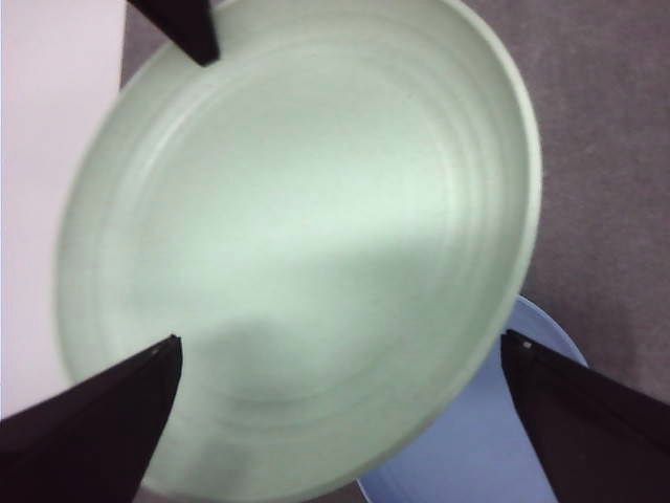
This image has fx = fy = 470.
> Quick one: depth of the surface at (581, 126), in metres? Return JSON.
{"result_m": 0.34}
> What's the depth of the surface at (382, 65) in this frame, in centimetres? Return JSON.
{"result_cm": 17}
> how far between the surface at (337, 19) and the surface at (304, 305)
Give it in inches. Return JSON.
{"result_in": 4}
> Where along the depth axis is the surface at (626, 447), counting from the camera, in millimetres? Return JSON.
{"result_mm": 85}
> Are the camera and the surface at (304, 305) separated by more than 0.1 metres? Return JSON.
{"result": true}
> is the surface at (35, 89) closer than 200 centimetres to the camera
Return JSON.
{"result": true}
